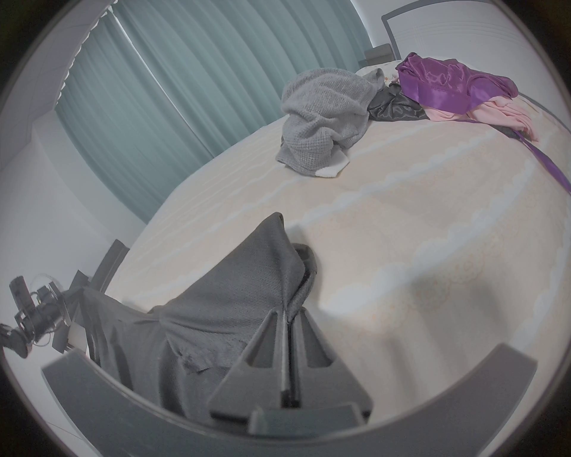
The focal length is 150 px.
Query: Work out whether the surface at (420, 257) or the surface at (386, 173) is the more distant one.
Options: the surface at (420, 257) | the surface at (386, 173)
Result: the surface at (386, 173)
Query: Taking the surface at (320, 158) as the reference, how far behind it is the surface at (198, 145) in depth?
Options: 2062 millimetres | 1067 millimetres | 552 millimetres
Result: 1067 millimetres
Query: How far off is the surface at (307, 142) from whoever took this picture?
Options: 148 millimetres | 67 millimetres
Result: 148 millimetres
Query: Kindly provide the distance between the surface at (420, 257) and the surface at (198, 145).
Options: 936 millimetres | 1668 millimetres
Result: 1668 millimetres
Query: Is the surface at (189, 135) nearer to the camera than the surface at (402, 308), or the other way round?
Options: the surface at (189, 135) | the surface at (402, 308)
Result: the surface at (402, 308)
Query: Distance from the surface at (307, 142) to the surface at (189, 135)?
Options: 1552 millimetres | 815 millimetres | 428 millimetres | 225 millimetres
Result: 1552 millimetres
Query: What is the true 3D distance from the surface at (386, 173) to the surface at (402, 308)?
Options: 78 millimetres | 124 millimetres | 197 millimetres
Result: 124 millimetres
